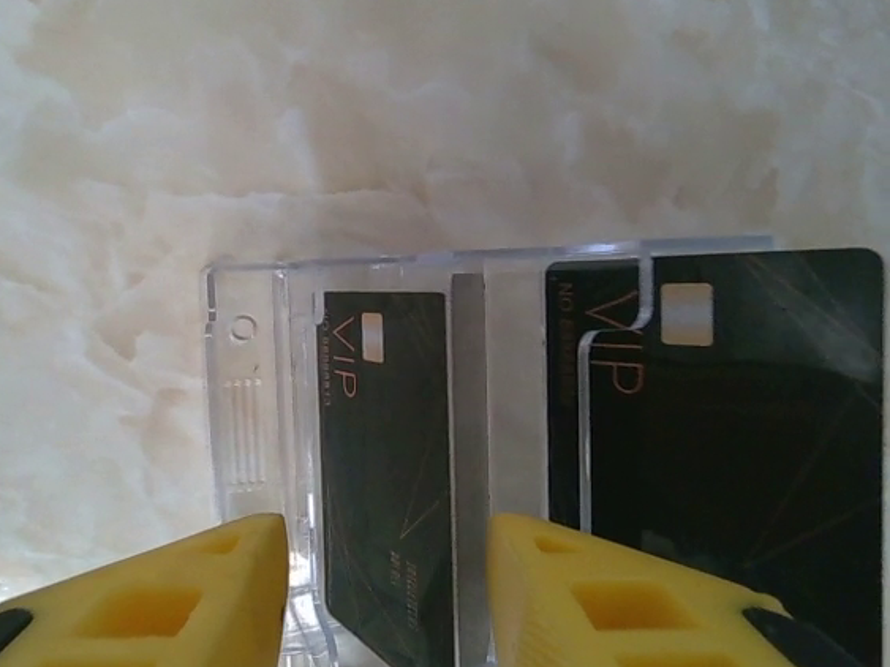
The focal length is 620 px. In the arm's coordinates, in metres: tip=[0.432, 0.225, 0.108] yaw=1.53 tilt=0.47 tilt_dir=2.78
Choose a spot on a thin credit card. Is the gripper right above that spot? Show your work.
Thin credit card: pixel (381, 340)
Spot straight below the gripper: (352, 461)
Error right in the image ≈ 0.005 m
Error up in the image ≈ 0.028 m
Image right, in the arm's axes = (cos(yaw), sin(yaw)) = (cos(1.53), sin(1.53)) = (0.041, 0.999)
Image up, in the arm's axes = (-sin(yaw), cos(yaw)) = (-0.999, 0.041)
Move = error right × image right + error up × image up = 0.005 × (0.041, 0.999) + 0.028 × (-0.999, 0.041) = (-0.028, 0.006) m
Target = tip + move = (0.432, 0.225) + (-0.028, 0.006) = (0.404, 0.231) m
Length of the move = √((-0.028)² + 0.006²) = 0.029 m
Lined up (within 0.02 m)? 0.029 ≥ 0.02, so no
